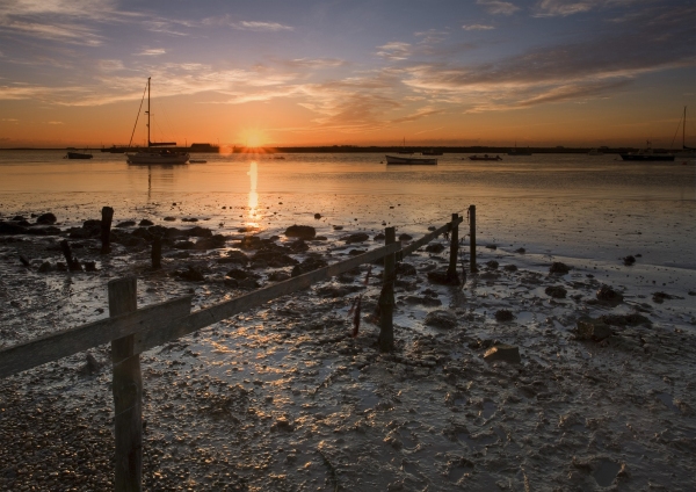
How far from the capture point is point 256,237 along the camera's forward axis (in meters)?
20.1

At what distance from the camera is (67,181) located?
57156mm

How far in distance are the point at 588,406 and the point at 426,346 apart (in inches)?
108

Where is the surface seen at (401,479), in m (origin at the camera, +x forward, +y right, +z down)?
(4.97, 0.53, 2.29)

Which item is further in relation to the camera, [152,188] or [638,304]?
[152,188]

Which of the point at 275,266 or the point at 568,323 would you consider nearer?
the point at 568,323

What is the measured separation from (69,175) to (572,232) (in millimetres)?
66859

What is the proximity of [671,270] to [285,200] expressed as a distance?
97.7ft

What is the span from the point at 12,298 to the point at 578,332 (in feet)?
37.0

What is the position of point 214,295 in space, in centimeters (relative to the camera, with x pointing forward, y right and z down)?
(1166, -307, 113)

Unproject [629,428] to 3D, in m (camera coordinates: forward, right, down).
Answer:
(5.91, 3.27, 2.13)

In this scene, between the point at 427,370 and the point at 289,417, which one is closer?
the point at 289,417

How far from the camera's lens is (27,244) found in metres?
17.8

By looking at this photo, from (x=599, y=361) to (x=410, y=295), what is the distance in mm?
4663

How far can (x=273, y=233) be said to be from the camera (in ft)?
73.2

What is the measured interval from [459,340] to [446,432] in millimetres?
3160

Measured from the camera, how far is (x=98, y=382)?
678 centimetres

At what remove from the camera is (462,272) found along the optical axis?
47.5ft

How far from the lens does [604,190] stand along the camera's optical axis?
156 feet

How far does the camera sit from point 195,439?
548 centimetres

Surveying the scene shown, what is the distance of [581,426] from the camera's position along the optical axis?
19.5 feet

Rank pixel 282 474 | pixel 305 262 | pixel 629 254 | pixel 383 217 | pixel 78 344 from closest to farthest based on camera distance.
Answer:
pixel 78 344
pixel 282 474
pixel 305 262
pixel 629 254
pixel 383 217

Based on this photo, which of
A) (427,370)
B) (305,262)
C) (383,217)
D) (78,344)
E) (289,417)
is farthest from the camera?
(383,217)
